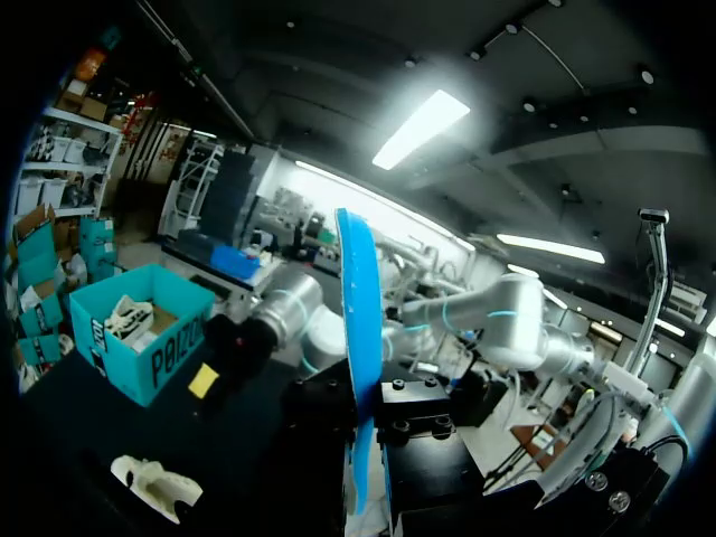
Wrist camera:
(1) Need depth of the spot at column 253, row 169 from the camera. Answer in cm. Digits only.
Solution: 157.9
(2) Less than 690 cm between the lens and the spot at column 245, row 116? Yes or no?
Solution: Yes.
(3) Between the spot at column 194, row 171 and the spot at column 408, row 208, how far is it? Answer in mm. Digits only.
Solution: 4631
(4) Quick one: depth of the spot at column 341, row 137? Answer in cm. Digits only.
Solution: 400.4
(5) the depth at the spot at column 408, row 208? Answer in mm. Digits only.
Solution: 4967
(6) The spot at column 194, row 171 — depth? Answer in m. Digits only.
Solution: 3.444
